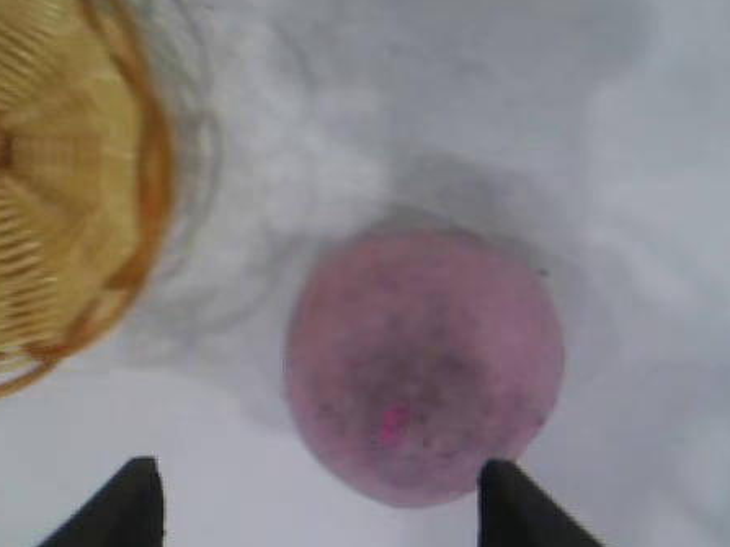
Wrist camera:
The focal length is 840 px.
> Find the depth of the spot at pixel column 291, row 51. No need to be exact.
225 mm
> Estimate how far from the lens the spot at pixel column 268, row 116 is. No need to be exact.
229 mm
> please estimate depth for the spot at pixel column 510, row 521
No need to be exact.
104 mm
> Estimate depth: the spot at pixel column 152, row 175. No need to be exact.
210 mm
> Where along the depth axis is the spot at pixel column 366, row 265, counting from the camera? No need to be exact.
223 mm
> Next: the spot at pixel column 302, row 149 or the spot at pixel column 87, row 64, which is closer to the camera?
the spot at pixel column 87, row 64
